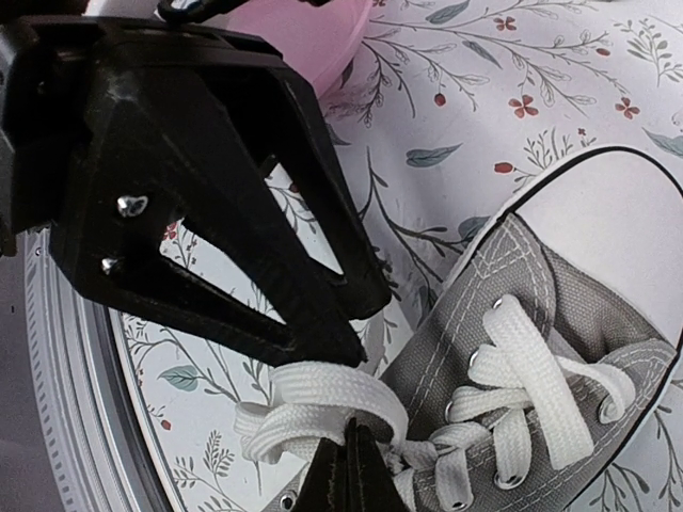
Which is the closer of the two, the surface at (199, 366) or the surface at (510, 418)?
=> The surface at (510, 418)
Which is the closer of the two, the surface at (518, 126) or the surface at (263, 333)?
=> The surface at (263, 333)
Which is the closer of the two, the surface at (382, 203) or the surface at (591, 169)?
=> The surface at (591, 169)
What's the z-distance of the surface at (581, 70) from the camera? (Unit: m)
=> About 0.141 metres
